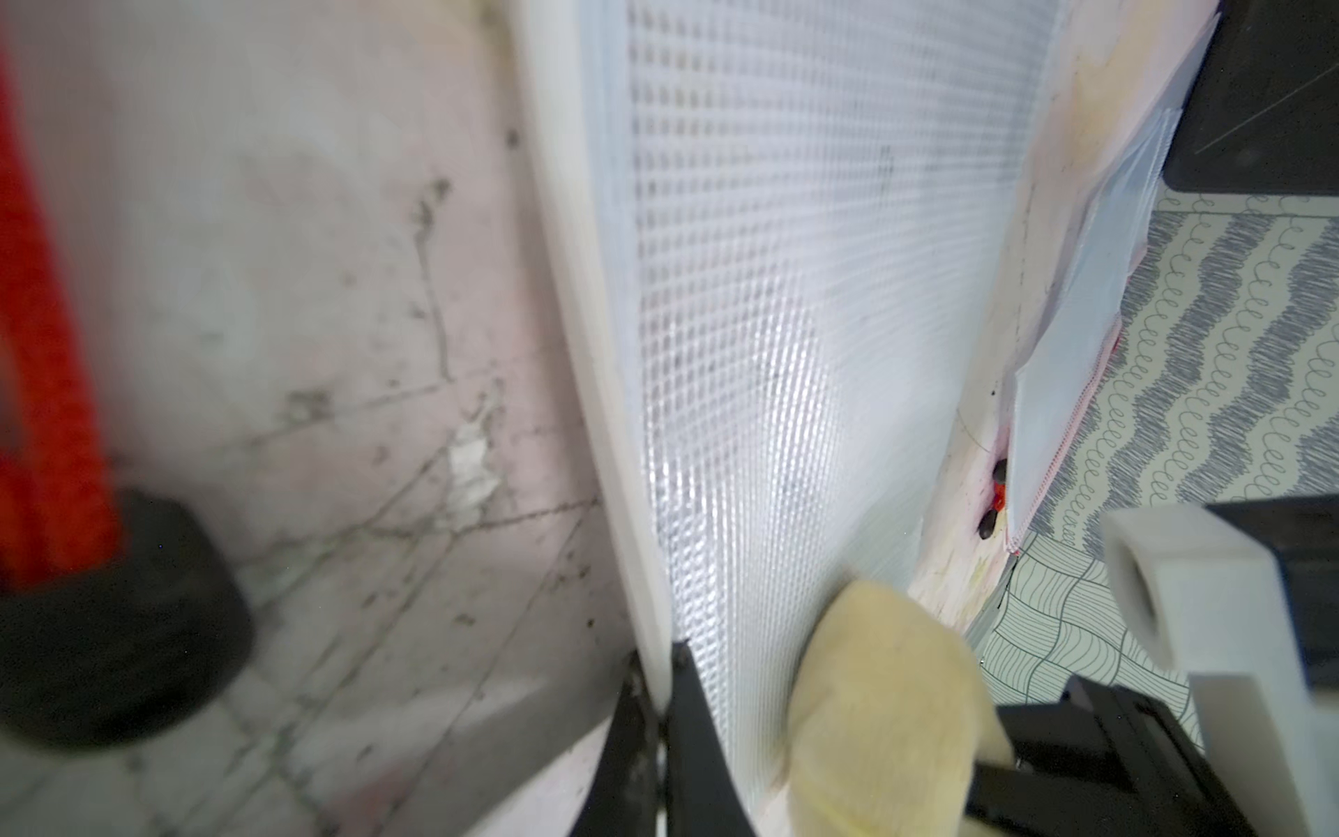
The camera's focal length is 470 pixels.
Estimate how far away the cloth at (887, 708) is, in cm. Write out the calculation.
True size ≈ 6.1 cm
Endpoints: (787, 708), (994, 708)
Apparent size = 994 - 787 = 207 px
Depth = focal length × true size / apparent size = 470 × 6.1 / 207 = 13.9 cm
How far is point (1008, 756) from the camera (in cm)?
13.7
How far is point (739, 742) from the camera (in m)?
0.132
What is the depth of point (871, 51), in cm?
7.5
